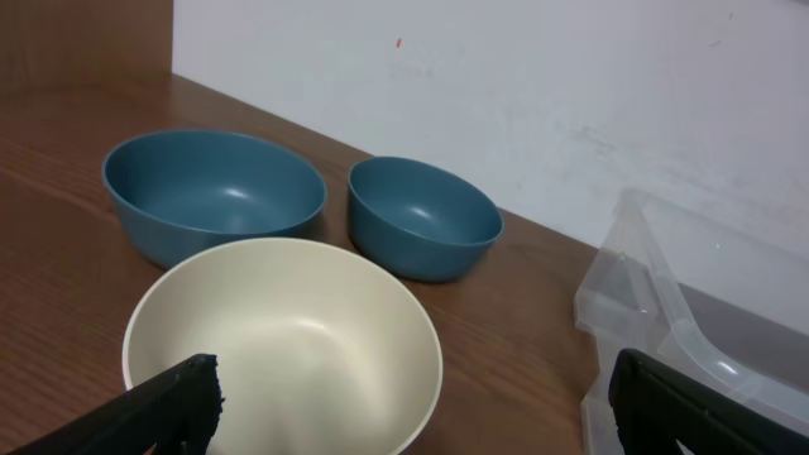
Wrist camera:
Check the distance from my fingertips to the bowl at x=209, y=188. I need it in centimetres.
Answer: Estimated at 37 centimetres.
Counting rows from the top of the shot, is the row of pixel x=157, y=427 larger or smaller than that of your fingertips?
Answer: The row number is larger for pixel x=157, y=427.
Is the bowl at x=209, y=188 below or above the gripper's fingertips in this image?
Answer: The bowl at x=209, y=188 appears above the gripper's fingertips in the image.
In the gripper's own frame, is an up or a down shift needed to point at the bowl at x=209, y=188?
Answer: It's down.
